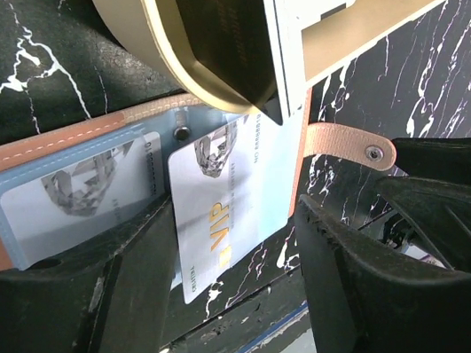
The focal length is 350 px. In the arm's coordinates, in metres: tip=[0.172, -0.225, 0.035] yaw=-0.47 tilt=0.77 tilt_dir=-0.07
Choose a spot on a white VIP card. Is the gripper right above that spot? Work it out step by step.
White VIP card: pixel (231, 177)
Going straight down, the gripper lands at: (219, 187)
Gap right in the picture ≈ 0.007 m
Gap up in the picture ≈ 0.001 m
Picture right, in the arm's axes = (cos(yaw), sin(yaw)) = (cos(-0.47), sin(-0.47)) = (0.892, -0.453)
Picture up, in the arm's axes = (-sin(yaw), cos(yaw)) = (0.453, 0.892)
Move = gap right · picture right + gap up · picture up = 0.007 · (0.892, -0.453) + 0.001 · (0.453, 0.892) = (0.007, -0.002) m
Target = tip + move = (0.172, -0.225) + (0.007, -0.002) = (0.179, -0.227) m
Distance to move = √(0.007² + (-0.002)²) = 0.007 m
Lined up (within 0.02 m)? 0.007 < 0.02, so yes
